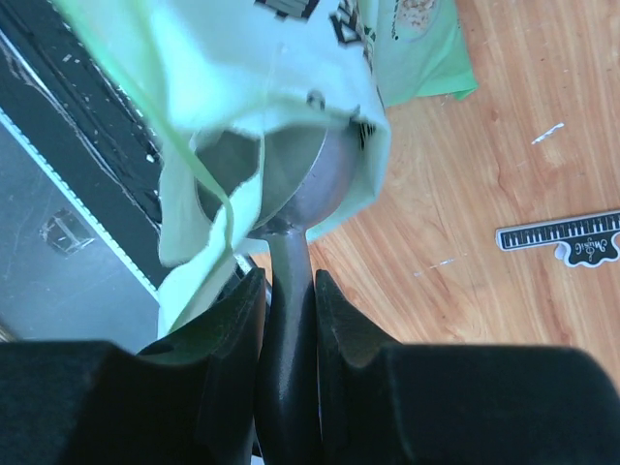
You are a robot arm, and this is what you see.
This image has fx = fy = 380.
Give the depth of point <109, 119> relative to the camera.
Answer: 34.3 cm
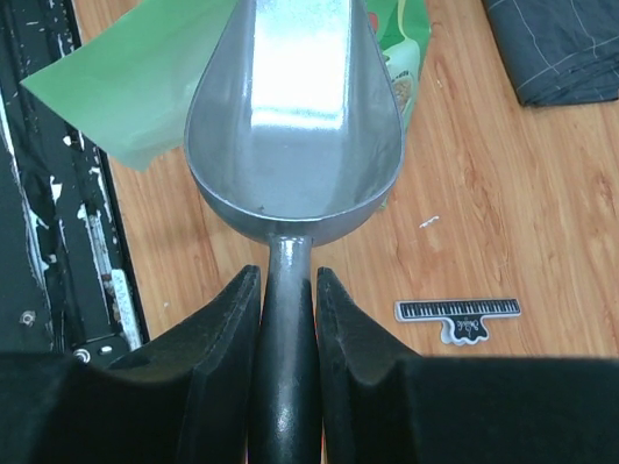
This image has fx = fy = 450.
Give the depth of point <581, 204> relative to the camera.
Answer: 54.5 cm
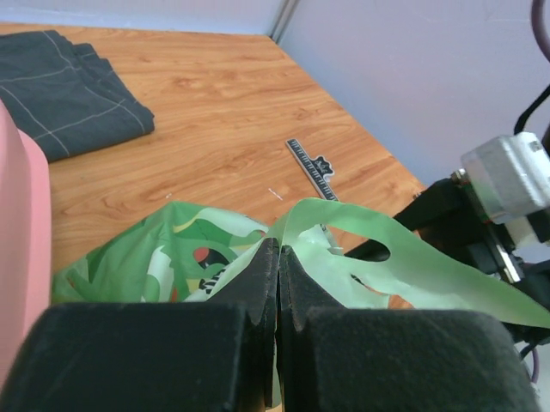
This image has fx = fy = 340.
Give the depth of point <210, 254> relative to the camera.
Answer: 28.7 cm
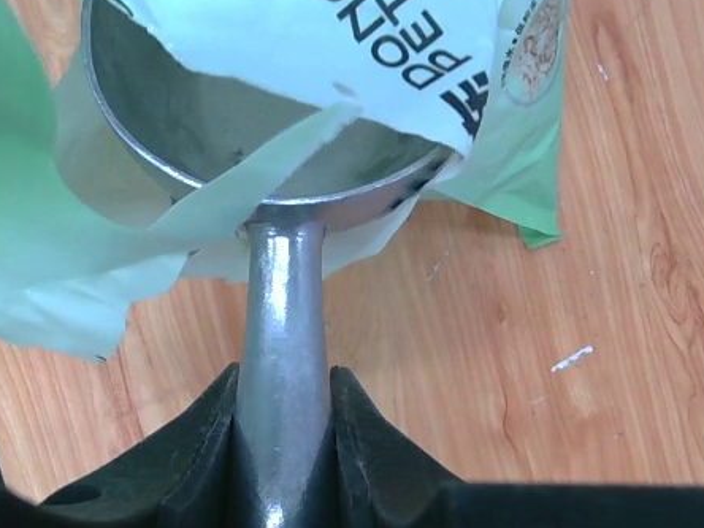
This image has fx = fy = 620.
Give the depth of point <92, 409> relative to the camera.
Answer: 28.6 cm
